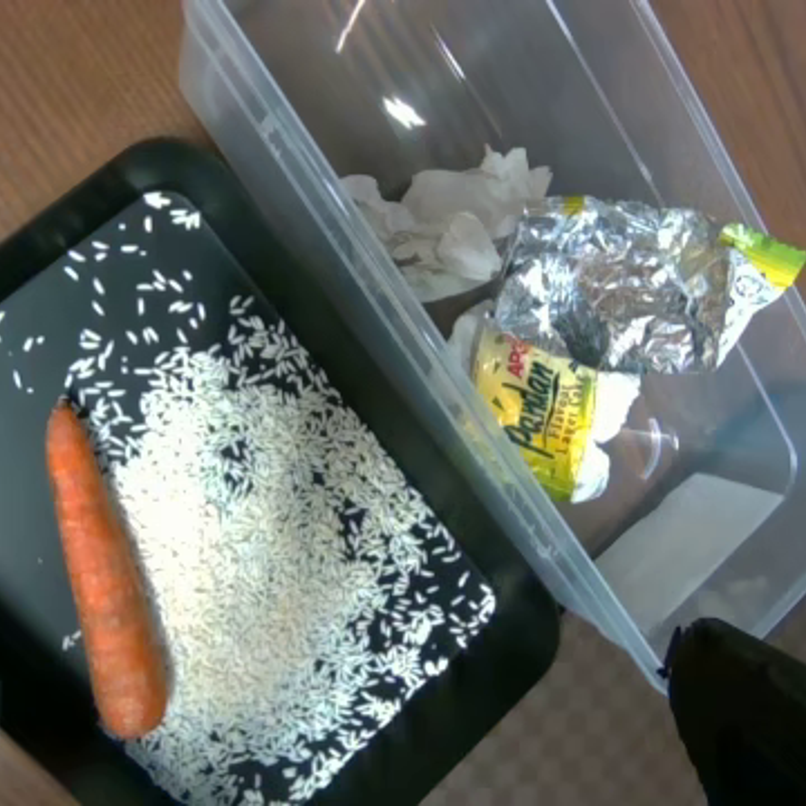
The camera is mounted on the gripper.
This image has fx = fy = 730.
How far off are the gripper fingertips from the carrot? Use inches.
7.8

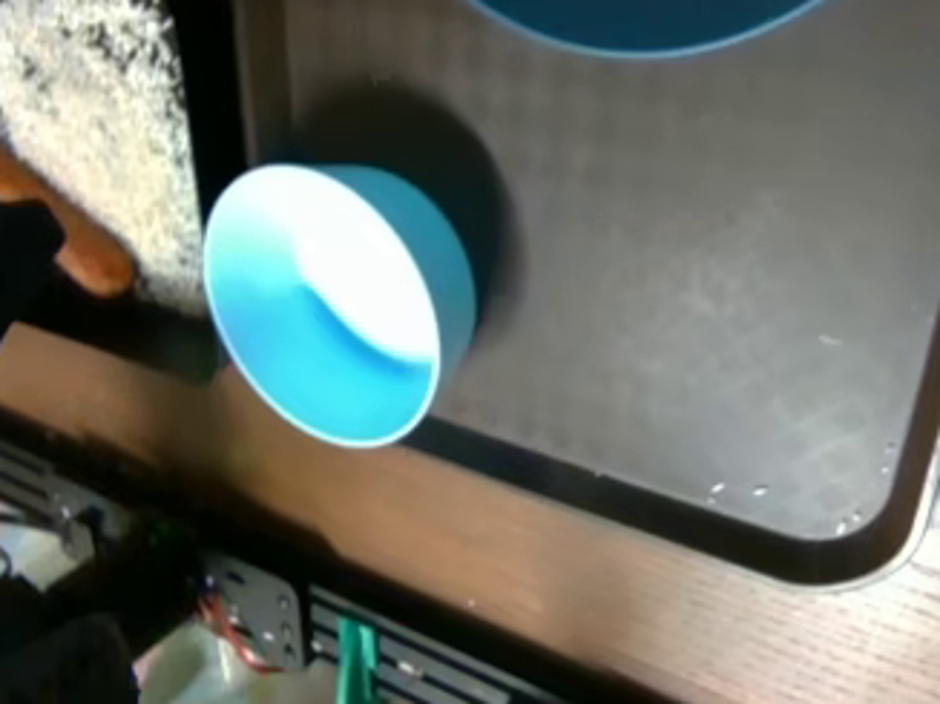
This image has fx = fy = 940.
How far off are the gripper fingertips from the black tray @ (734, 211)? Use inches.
9.9

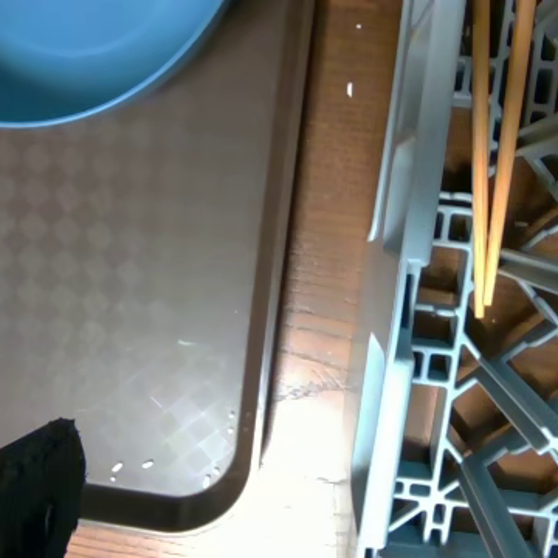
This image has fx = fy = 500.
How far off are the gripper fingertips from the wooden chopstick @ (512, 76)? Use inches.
7.5

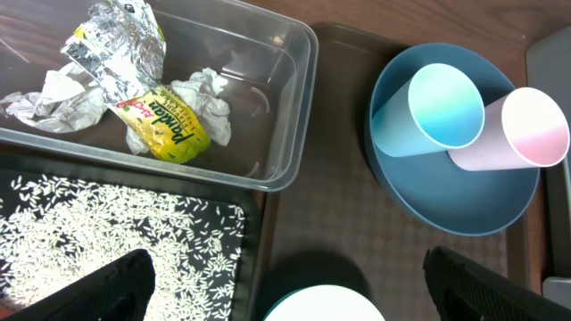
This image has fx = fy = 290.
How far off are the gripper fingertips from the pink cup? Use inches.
12.4

